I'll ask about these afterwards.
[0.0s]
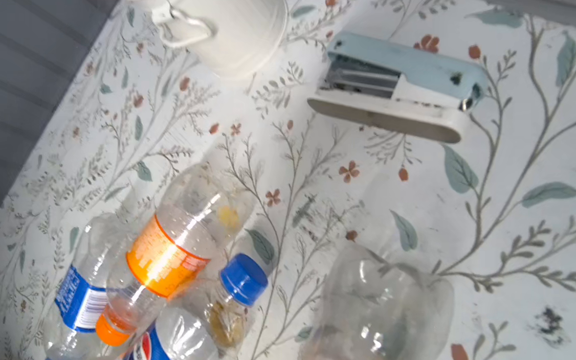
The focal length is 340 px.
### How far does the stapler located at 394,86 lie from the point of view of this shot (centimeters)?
22.1 centimeters

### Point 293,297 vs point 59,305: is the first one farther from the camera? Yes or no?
no

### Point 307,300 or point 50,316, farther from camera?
point 50,316

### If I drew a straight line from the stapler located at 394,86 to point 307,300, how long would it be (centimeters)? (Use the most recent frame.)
14.2 centimeters

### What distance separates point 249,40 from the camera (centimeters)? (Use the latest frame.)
28.5 centimeters

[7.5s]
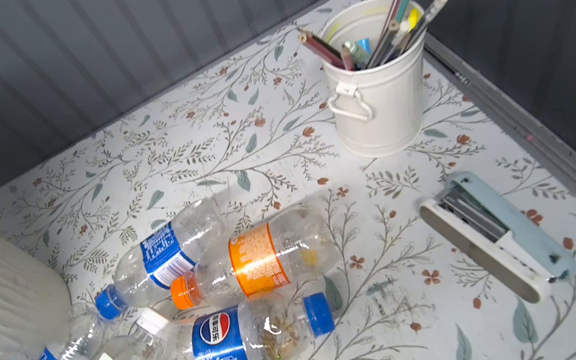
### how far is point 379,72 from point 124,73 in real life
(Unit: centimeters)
45.7 centimeters

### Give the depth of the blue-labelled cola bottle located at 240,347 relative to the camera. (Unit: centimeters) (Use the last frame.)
26.1 centimeters

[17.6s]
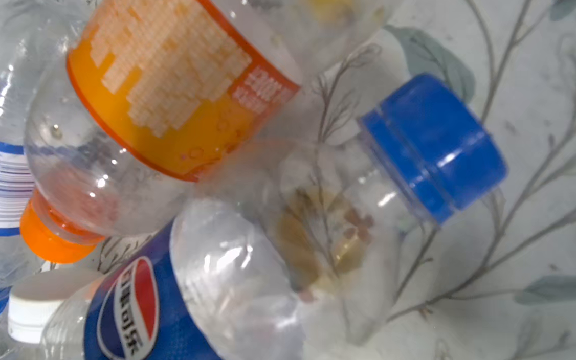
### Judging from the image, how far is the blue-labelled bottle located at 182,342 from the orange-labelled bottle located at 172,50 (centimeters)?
6.3 centimeters

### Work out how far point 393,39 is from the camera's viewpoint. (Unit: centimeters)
11.5 centimeters

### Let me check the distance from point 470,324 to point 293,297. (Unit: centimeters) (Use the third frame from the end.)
10.6 centimeters

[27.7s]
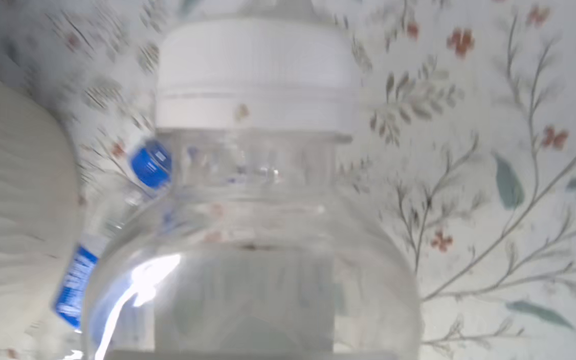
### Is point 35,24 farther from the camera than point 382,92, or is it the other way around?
point 35,24

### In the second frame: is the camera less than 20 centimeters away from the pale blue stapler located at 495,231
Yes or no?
no

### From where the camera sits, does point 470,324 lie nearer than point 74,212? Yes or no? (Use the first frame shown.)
yes

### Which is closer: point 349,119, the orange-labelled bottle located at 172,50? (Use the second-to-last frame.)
the orange-labelled bottle located at 172,50

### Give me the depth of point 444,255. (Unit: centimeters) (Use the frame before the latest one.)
11.4 centimeters

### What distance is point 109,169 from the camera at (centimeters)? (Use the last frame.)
27.1 centimeters

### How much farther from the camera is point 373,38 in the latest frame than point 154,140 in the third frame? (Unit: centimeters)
17.2 centimeters

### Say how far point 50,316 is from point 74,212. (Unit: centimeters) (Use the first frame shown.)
14.4 centimeters

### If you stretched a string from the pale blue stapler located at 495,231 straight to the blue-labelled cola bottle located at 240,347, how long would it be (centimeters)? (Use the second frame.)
21.8 centimeters

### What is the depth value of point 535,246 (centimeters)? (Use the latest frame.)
21.9 centimeters

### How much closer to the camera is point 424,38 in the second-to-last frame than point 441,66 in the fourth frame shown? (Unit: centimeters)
13.3 centimeters

